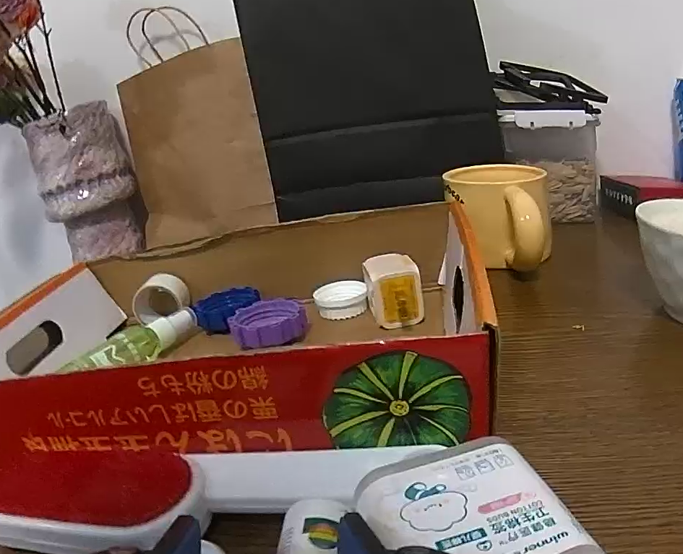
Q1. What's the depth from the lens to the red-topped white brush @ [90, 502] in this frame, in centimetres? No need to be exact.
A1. 19

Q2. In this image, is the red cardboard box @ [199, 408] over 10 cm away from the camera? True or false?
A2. True.

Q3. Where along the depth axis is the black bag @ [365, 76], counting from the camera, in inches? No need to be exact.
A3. 21

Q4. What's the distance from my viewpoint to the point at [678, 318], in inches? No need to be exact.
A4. 13

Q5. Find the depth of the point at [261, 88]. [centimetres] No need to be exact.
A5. 57

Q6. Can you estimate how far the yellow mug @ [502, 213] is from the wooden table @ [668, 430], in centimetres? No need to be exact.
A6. 24

